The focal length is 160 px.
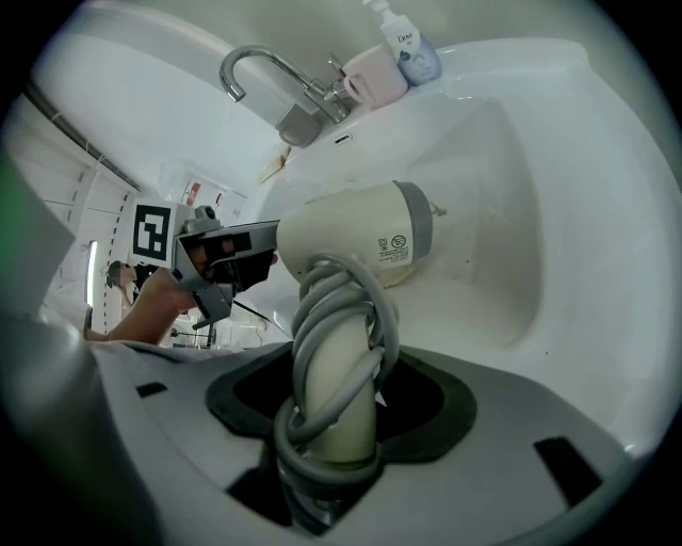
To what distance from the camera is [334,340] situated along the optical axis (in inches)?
2.85

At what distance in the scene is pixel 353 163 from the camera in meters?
0.358

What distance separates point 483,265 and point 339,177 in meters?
0.402

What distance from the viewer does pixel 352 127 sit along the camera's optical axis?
0.890 ft

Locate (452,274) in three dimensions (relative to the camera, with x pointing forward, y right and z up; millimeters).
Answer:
(204, 159, -10)

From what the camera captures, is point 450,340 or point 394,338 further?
point 450,340

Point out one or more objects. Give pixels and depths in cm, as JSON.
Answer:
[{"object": "handle", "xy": [335, 363], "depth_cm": 6.7}, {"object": "cream hair dryer", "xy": [357, 240], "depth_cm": 10.3}]

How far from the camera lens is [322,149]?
0.352m

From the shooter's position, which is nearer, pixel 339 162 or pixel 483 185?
pixel 483 185

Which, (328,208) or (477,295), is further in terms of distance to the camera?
(477,295)

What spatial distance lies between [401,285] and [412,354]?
18.8 cm

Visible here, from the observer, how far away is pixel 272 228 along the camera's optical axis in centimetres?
15.8

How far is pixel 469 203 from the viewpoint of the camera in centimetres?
20.2

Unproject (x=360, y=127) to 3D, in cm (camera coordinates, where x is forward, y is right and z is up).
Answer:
(26.4, 3.9, 28.4)

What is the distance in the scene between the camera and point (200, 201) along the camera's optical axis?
992 millimetres

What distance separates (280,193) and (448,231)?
1.679 feet

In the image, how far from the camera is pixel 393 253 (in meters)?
0.106

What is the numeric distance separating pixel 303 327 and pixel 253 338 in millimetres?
2283
